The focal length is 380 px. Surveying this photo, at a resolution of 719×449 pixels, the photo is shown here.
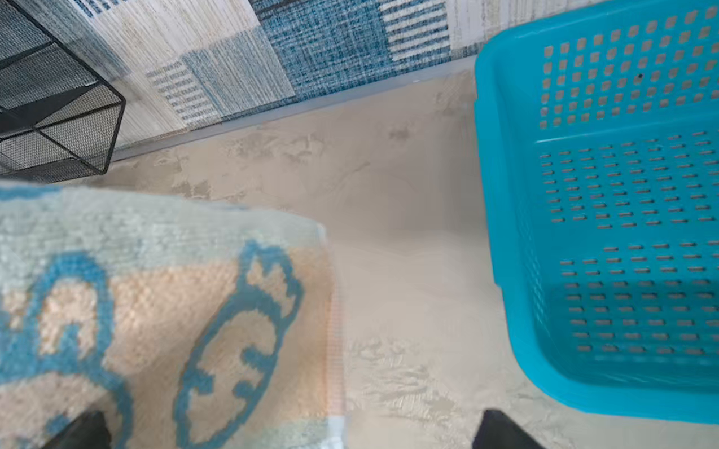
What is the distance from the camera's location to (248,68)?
509 millimetres

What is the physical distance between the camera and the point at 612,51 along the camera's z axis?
330mm

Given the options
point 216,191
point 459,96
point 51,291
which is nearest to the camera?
point 51,291

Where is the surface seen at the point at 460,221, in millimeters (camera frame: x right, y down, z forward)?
(91, -2, 387)

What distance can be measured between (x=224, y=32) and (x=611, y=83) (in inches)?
16.16

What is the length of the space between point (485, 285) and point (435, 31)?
0.294 meters

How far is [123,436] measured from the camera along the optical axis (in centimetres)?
9.1

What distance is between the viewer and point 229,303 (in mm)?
114

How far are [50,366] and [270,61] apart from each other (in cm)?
49.0

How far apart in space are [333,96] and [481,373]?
1.213 feet

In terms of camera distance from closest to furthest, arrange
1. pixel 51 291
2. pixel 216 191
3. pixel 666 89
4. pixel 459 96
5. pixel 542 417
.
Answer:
pixel 51 291, pixel 542 417, pixel 666 89, pixel 459 96, pixel 216 191

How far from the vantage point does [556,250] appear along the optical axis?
348mm

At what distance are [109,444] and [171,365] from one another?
0.022 meters

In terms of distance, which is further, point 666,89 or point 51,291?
point 666,89

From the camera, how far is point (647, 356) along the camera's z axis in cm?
30.3

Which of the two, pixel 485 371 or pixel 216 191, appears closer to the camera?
pixel 485 371

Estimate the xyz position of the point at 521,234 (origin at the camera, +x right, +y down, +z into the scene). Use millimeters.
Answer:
(103, 6, 275)

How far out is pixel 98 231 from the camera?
0.284ft

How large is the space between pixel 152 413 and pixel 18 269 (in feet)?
0.164

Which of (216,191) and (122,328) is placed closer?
(122,328)

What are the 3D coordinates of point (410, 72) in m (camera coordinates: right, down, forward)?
(0.061, -0.184, 0.511)

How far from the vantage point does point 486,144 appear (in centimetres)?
29.4

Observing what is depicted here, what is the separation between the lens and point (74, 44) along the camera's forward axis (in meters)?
0.466
